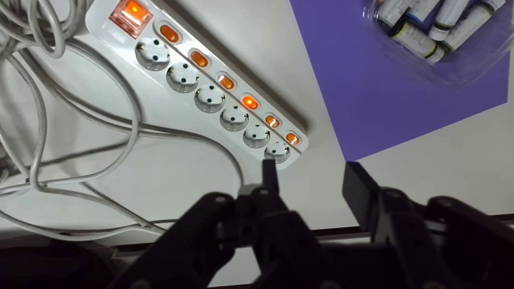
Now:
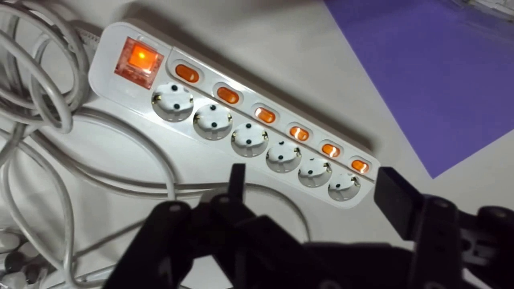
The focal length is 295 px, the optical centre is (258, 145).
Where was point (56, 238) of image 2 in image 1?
[22, 145]
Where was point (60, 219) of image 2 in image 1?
[30, 130]
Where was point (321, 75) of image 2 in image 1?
[277, 61]
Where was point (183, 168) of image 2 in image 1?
[149, 110]
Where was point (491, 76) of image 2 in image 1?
[403, 93]
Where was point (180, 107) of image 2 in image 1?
[158, 59]
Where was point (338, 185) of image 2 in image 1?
[274, 151]
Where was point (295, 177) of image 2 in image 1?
[241, 136]
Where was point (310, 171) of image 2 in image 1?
[254, 135]
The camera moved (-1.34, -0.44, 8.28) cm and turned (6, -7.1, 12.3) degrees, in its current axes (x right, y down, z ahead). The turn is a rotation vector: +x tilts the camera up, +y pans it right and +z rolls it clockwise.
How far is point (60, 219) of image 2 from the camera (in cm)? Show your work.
Match in image 1: (30, 130)
Lens distortion: small
Corrected for the turn = (30, 130) rotated by (-6, 7.1, -12.3) degrees = (87, 202)
Shift in x = 87 - 60 = 27 px
Pixels from centre = 87 - 258 = -171 px
Depth = (focal length * move right - pixels from centre * move ahead) / shift = (295 * (-1.34) - (-171) * 8.28) / 27 = (-395.3 - (-1415.88)) / 27 = 1020.58 / 27 = 37.8 cm
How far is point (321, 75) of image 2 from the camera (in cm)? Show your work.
Match in image 1: (277, 61)
Lens distortion: small
Corrected for the turn = (277, 61) rotated by (-6, 7.1, -12.3) degrees = (298, 87)
Shift in x = 298 - 321 = -23 px
Pixels from centre = 298 - 258 = 40 px
Depth = (focal length * move right - pixels from centre * move ahead) / shift = (295 * (-1.34) - 40 * 8.28) / (-23) = (-395.3 - 331.2) / (-23) = -726.5 / (-23) = 31.6 cm
